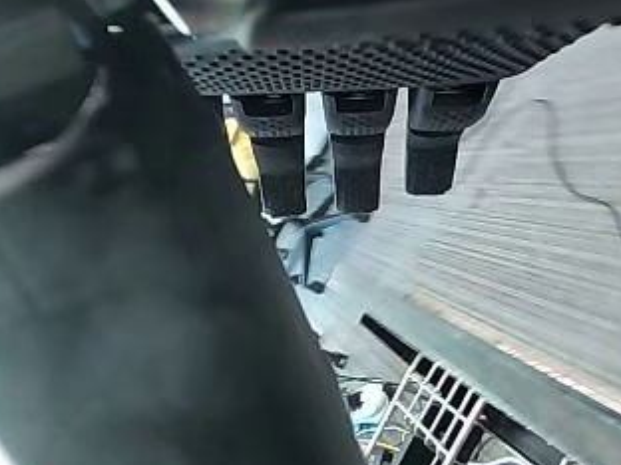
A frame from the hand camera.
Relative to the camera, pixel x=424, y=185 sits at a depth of 0.188 metres.
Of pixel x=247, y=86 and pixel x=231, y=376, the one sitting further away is pixel x=247, y=86.
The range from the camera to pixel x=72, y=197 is 0.054 metres.
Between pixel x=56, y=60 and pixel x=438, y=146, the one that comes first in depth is pixel x=56, y=60.
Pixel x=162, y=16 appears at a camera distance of 0.056 metres.
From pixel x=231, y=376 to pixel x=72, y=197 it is 0.024 metres.
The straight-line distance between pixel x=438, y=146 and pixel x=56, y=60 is 0.127 metres.
